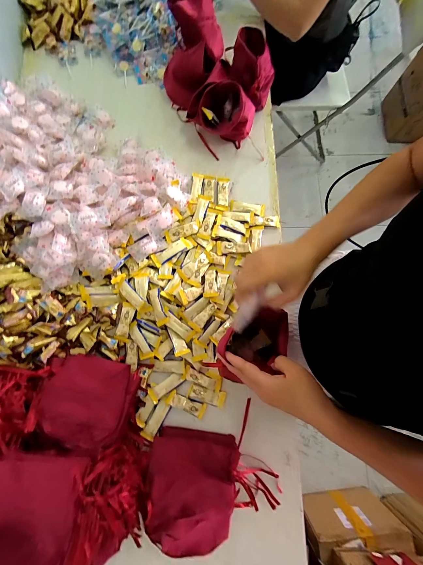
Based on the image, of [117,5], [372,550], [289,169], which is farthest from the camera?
[289,169]

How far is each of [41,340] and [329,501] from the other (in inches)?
48.40

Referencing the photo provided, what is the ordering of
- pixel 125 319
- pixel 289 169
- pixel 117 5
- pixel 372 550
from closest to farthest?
pixel 125 319 < pixel 117 5 < pixel 372 550 < pixel 289 169

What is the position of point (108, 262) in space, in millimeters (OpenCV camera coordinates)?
(-214, -42, 510)

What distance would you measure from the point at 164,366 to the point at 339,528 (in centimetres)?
96.4

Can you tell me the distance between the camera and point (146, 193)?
567 millimetres

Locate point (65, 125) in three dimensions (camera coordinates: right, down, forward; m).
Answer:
(-0.367, -0.394, 0.621)

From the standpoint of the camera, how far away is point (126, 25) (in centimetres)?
65.6

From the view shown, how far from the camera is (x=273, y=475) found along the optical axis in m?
0.49

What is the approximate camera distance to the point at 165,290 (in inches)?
20.86

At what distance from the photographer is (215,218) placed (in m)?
0.59

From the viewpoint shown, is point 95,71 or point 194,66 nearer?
point 194,66

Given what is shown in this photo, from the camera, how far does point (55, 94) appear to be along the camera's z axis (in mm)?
632

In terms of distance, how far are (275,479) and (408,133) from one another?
1826 mm

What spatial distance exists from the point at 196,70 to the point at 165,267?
473 mm

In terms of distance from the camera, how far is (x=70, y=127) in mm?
625

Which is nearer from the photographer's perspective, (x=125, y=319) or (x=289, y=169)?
(x=125, y=319)

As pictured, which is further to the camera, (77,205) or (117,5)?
(117,5)

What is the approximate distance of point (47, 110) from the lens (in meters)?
0.61

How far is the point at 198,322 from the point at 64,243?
0.32 m

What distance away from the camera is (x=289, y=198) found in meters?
1.47

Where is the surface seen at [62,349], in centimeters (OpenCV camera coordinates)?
(-31.4, 14.1, 51.9)

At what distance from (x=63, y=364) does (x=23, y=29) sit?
0.91 m
